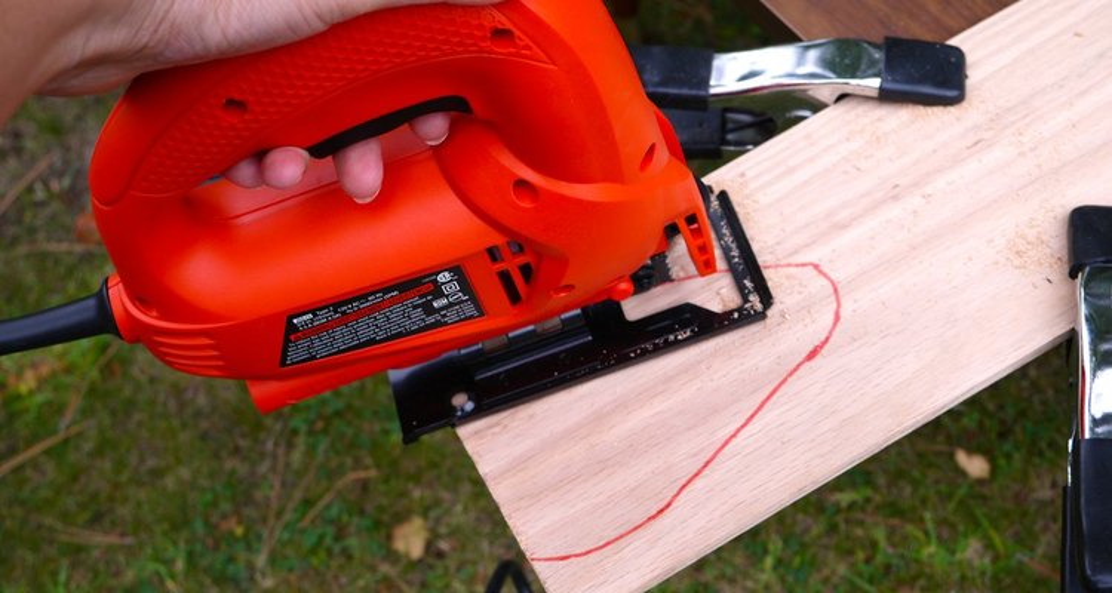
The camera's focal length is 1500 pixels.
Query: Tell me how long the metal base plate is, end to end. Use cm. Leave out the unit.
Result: 15.1
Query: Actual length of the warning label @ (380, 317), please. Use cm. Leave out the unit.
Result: 7.4
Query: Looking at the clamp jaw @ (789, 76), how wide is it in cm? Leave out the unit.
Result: 3.2
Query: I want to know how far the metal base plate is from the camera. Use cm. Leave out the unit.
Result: 59.1
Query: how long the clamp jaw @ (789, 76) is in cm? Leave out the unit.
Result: 12.9
